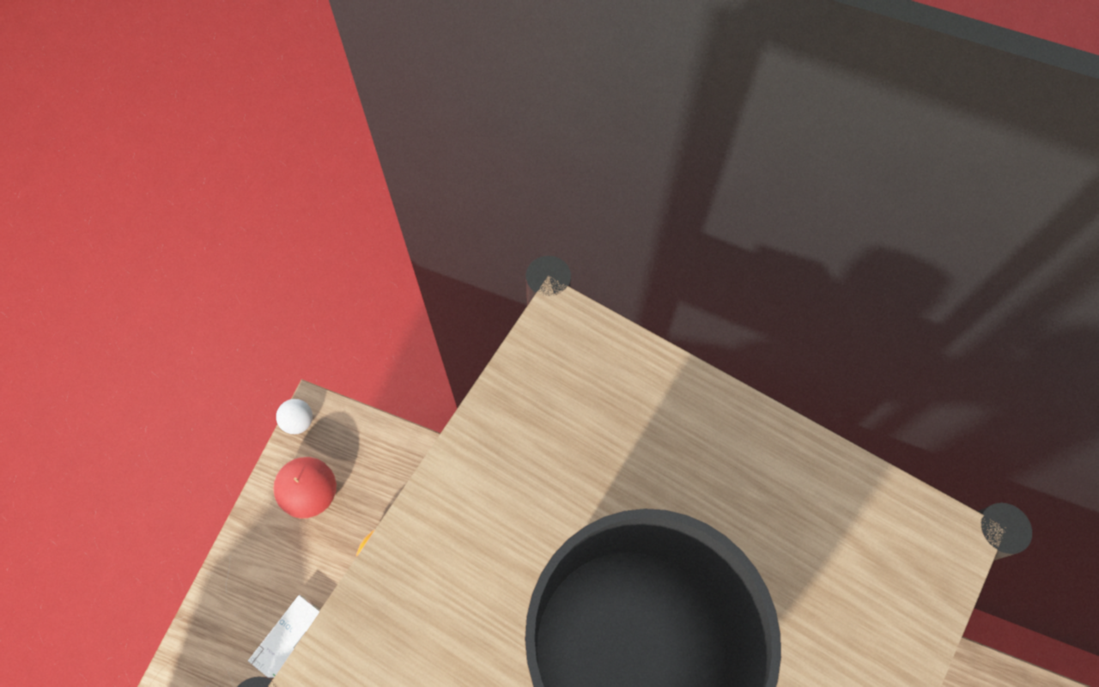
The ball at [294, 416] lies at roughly 0.983 m from the camera.
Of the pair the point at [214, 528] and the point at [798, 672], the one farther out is the point at [214, 528].
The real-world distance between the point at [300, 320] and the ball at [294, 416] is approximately 1.133 m.
